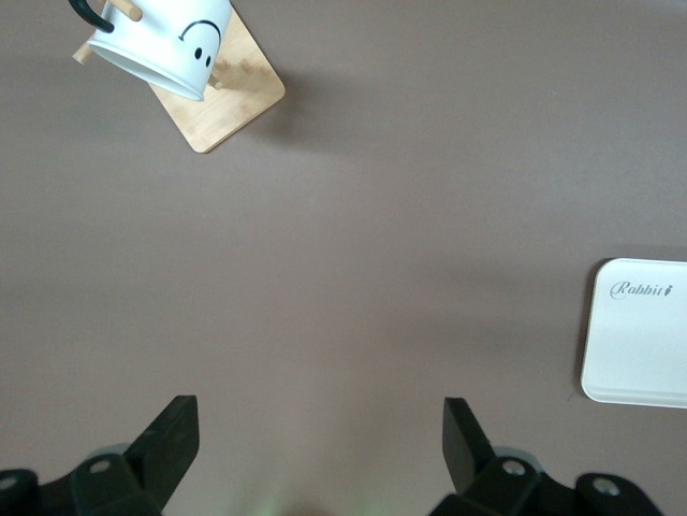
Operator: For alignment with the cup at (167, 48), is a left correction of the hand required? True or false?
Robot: True.
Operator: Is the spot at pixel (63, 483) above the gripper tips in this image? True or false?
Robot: False.
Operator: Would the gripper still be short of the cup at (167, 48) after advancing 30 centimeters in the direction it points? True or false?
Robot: False.
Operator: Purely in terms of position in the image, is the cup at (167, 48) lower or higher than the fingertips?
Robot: Higher.
